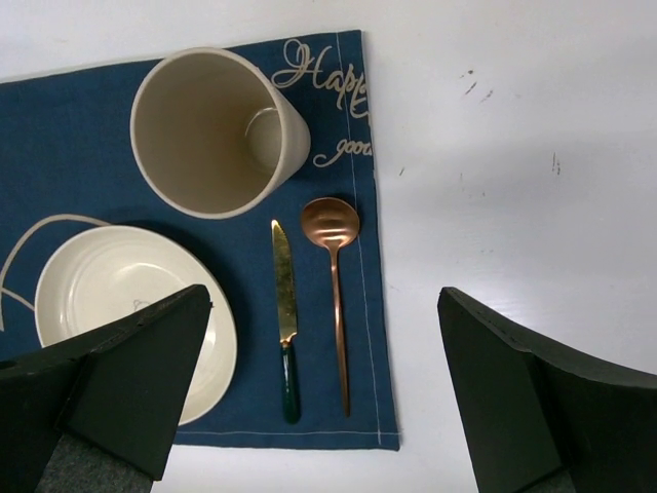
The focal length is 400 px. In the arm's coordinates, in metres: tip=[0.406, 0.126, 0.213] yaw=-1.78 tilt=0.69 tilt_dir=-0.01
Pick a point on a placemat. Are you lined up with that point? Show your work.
Placemat: pixel (72, 180)
Where the gripper would land if it went straight down: (368, 221)
Gap right in the picture: about -0.268 m
Gap up in the picture: about 0.032 m
Picture right, in the arm's axes = (cos(yaw), sin(yaw)) = (cos(-1.78), sin(-1.78)) = (-0.208, -0.978)
Picture up, in the arm's axes = (-sin(yaw), cos(yaw)) = (0.978, -0.208)
Move = gap right * picture right + gap up * picture up = -0.268 * (-0.208, -0.978) + 0.032 * (0.978, -0.208) = (0.087, 0.255) m
New position = tip + move = (0.406, 0.126) + (0.087, 0.255) = (0.493, 0.381) m
Distance to move = sqrt(0.087^2 + 0.255^2) = 0.269 m
Lined up (within 0.02 m)? 0.269 >= 0.02, so no
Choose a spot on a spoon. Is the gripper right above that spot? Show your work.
Spoon: pixel (330, 221)
Where the gripper would land if it went straight down: (368, 221)
Gap right in the picture: about -0.029 m
Gap up in the picture: about 0.002 m
Picture right, in the arm's axes = (cos(yaw), sin(yaw)) = (cos(-1.78), sin(-1.78)) = (-0.208, -0.978)
Picture up, in the arm's axes = (-sin(yaw), cos(yaw)) = (0.978, -0.208)
Move = gap right * picture right + gap up * picture up = -0.029 * (-0.208, -0.978) + 0.002 * (0.978, -0.208) = (0.008, 0.028) m
New position = tip + move = (0.406, 0.126) + (0.008, 0.028) = (0.414, 0.154) m
Distance to move = sqrt(0.008^2 + 0.028^2) = 0.029 m
Lined up (within 0.02 m)? 0.029 >= 0.02, so no
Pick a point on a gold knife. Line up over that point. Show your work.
Gold knife: pixel (285, 302)
Where the gripper would land if it went straight down: (368, 221)
Gap right in the picture: about -0.073 m
Gap up in the picture: about -0.075 m
Picture right, in the arm's axes = (cos(yaw), sin(yaw)) = (cos(-1.78), sin(-1.78)) = (-0.208, -0.978)
Picture up, in the arm's axes = (-sin(yaw), cos(yaw)) = (0.978, -0.208)
Move = gap right * picture right + gap up * picture up = -0.073 * (-0.208, -0.978) + (-0.075) * (0.978, -0.208) = (-0.058, 0.087) m
New position = tip + move = (0.406, 0.126) + (-0.058, 0.087) = (0.348, 0.213) m
Distance to move = sqrt((-0.058)^2 + 0.087^2) = 0.105 m
Lined up already (within 0.02 m)? 0.105 >= 0.02, so no
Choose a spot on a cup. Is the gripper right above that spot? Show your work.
Cup: pixel (218, 138)
Where the gripper would land if it went straight down: (368, 221)
Gap right in the picture: about -0.105 m
Gap up in the picture: about 0.065 m
Picture right, in the arm's axes = (cos(yaw), sin(yaw)) = (cos(-1.78), sin(-1.78)) = (-0.208, -0.978)
Picture up, in the arm's axes = (-sin(yaw), cos(yaw)) = (0.978, -0.208)
Move = gap right * picture right + gap up * picture up = -0.105 * (-0.208, -0.978) + 0.065 * (0.978, -0.208) = (0.085, 0.089) m
New position = tip + move = (0.406, 0.126) + (0.085, 0.089) = (0.491, 0.215) m
Distance to move = sqrt(0.085^2 + 0.089^2) = 0.123 m
Lined up (within 0.02 m)? 0.123 >= 0.02, so no
